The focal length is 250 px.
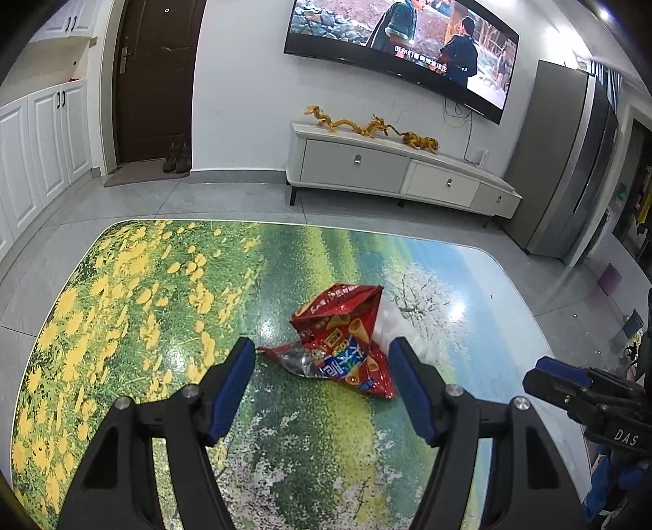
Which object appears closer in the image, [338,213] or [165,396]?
[165,396]

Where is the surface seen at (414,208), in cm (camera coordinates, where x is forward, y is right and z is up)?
(157.0, 61.7, 44.5)

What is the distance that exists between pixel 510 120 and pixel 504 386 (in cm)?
221.2

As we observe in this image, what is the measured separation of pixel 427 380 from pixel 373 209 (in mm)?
1440

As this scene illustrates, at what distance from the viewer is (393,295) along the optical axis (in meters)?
0.24

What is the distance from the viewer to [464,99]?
1.14 metres

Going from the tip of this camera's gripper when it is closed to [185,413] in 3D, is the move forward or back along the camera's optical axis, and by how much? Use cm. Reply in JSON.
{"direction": "back", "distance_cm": 7.1}

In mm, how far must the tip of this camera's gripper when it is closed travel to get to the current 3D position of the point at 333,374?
41

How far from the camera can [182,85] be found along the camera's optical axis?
1.29 m

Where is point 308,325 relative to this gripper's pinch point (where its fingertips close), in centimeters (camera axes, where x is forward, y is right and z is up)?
(3.0, -0.9, 0.1)

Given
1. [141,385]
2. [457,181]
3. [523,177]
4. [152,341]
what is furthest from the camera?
[523,177]

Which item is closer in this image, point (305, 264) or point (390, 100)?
point (305, 264)

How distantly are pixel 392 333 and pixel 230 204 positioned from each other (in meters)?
1.26

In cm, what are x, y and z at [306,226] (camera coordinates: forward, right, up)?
(30.0, -2.0, 5.8)

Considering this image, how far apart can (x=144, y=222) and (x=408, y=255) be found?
13.41 inches

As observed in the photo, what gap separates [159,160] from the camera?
1.62m

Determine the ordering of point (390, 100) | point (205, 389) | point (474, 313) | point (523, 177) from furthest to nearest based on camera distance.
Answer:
point (523, 177) > point (390, 100) > point (474, 313) > point (205, 389)

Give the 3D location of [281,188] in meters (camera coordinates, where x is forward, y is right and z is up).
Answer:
(1.445, -0.248, 0.524)

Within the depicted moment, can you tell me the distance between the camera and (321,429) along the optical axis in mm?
137

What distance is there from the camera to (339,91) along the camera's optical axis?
3.709ft

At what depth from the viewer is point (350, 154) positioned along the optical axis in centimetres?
114.8

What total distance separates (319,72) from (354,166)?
0.60 metres

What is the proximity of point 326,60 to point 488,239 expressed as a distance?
5.163 feet

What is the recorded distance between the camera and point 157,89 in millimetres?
1248

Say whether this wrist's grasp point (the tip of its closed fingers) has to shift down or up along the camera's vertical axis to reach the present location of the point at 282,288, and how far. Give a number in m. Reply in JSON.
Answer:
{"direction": "up", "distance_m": 0.022}

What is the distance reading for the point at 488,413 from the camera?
60 mm
